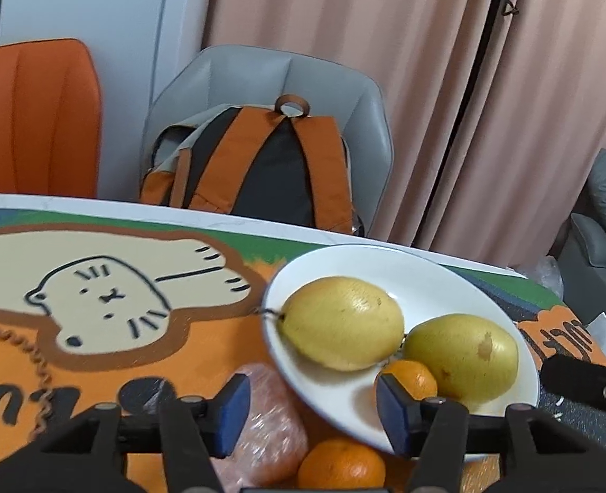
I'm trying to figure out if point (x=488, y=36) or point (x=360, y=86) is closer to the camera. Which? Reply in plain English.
Comparing point (x=488, y=36) with point (x=360, y=86), the nearer to the camera is point (x=360, y=86).
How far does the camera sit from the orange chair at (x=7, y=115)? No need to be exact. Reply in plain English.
Along the camera's viewing axis, the orange chair at (x=7, y=115) is 69 cm out.
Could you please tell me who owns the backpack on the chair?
I can't tell from the photo.
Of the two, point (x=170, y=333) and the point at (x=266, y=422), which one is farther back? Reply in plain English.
Of point (x=170, y=333) and the point at (x=266, y=422), the camera is farther from point (x=170, y=333).
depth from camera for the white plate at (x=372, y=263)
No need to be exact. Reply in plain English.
The white plate at (x=372, y=263) has a depth from the camera of 33 cm.
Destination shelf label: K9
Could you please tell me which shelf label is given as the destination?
K9
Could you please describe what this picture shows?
A robot's gripper is reaching over a table with a colourful cartoon-patterned cover, where a white dish holds pears and a small orange fruit, with chairs, a backpack and curtains behind it.
